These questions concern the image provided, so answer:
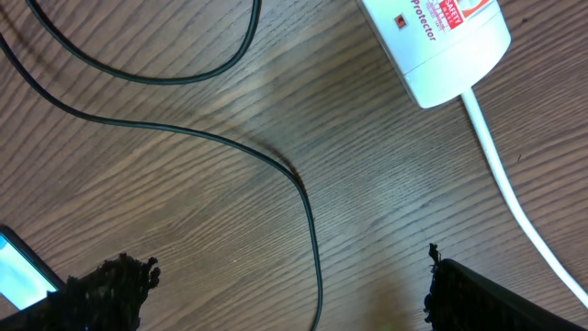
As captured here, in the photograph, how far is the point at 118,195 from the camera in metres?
0.279

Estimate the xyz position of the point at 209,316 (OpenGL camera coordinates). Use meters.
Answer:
(-0.094, -0.176, -0.342)

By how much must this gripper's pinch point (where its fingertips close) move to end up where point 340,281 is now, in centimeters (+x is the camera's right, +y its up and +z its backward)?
(5.0, -8.5, -20.8)

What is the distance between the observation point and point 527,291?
289 mm

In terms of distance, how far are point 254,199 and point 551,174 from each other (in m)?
0.245

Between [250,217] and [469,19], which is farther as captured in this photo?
[250,217]

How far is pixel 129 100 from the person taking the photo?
238 mm

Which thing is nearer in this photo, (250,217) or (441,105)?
(441,105)

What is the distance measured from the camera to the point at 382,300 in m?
0.310

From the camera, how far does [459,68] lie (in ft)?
0.603

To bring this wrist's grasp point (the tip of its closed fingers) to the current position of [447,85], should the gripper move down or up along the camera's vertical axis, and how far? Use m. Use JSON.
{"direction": "up", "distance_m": 0.085}

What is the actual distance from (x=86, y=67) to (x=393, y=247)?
302mm

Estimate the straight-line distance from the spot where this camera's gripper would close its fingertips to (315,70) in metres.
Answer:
0.161

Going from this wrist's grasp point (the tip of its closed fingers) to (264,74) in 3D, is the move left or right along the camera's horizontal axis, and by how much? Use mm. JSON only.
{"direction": "left", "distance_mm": 20}

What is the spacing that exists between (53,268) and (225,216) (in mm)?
218

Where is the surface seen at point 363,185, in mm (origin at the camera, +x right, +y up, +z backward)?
(61, -18, -254)

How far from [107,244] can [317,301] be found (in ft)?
0.745

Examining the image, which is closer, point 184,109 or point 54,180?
point 184,109

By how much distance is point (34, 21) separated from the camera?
218mm

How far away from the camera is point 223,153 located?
251 millimetres

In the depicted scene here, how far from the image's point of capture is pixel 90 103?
241mm

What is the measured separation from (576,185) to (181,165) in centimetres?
32.7

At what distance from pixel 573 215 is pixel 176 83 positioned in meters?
0.344

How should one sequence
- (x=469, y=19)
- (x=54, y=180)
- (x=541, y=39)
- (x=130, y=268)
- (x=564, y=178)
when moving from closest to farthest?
(x=130, y=268) → (x=469, y=19) → (x=541, y=39) → (x=564, y=178) → (x=54, y=180)

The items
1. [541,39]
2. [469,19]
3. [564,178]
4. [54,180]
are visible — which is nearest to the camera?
[469,19]

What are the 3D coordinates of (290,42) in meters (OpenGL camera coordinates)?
(-0.001, 0.086, -0.211)

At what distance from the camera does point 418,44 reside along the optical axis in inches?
7.11
